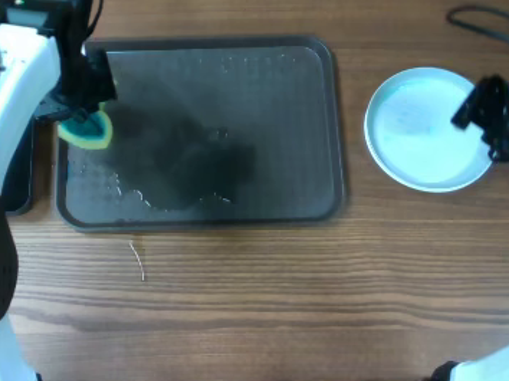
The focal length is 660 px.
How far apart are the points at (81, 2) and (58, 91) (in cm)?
10.2
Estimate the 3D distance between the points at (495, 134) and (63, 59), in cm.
48.3
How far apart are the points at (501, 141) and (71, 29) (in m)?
0.489
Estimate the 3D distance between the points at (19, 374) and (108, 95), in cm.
32.8
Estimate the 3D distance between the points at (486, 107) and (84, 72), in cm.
45.8
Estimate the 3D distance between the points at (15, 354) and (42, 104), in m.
0.294
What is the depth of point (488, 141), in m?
0.755
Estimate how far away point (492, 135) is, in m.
0.743
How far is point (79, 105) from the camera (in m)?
0.778
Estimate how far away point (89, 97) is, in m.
0.780
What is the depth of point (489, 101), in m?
0.750
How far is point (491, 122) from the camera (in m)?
0.746
